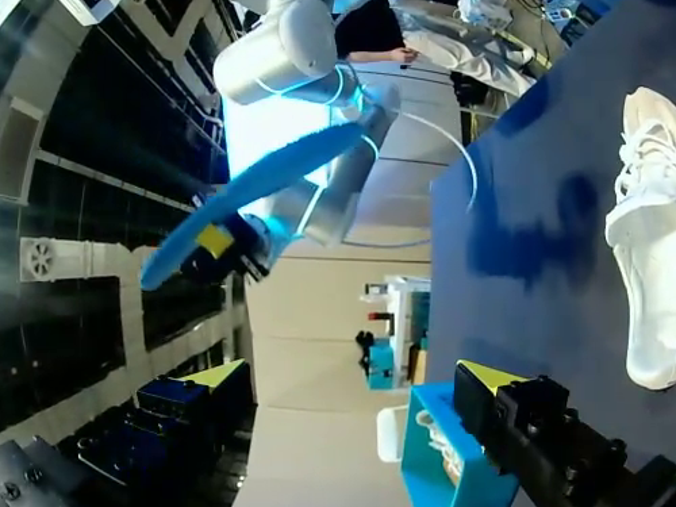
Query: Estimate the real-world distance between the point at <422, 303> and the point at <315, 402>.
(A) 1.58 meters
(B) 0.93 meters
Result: (A)
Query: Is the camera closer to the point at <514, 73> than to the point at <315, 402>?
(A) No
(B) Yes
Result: (B)
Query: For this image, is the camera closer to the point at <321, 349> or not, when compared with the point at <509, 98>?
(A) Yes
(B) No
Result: (B)
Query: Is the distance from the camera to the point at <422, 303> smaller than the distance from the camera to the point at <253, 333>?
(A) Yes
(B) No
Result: (A)
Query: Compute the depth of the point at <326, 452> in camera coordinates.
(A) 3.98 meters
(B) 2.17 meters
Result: (B)
